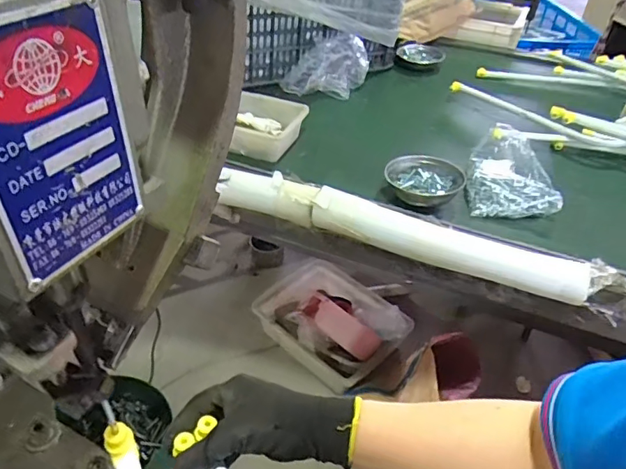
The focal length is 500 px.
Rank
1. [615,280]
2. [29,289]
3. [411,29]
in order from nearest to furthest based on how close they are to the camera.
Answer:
[29,289]
[615,280]
[411,29]

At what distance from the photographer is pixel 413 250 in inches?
35.90

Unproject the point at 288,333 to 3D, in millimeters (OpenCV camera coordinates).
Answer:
(-85, 346, 1763)

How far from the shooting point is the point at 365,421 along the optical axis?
16.16 inches

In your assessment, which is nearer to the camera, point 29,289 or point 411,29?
point 29,289

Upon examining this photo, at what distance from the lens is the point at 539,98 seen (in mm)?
1571

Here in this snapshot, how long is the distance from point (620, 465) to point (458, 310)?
1745mm

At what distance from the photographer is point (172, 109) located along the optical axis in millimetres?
303

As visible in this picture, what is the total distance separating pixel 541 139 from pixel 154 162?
3.839ft

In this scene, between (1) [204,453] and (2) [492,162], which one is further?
(2) [492,162]

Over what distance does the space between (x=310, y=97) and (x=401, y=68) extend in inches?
16.76

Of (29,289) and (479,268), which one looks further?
(479,268)

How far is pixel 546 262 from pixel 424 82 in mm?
889

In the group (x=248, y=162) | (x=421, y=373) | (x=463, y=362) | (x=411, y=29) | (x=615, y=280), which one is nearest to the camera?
(x=615, y=280)

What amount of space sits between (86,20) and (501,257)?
77.5cm

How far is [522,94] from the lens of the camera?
1.588 metres

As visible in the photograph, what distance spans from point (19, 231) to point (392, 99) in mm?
1371

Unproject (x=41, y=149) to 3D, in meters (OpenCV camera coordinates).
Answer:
(-0.109, -0.034, 0.203)

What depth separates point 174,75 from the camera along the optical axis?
0.296 meters

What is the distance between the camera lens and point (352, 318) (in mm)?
1655

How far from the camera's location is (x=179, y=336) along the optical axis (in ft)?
5.562

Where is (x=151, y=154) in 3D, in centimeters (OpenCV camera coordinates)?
(-9.7, -4.8, 30.3)

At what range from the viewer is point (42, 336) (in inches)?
10.25
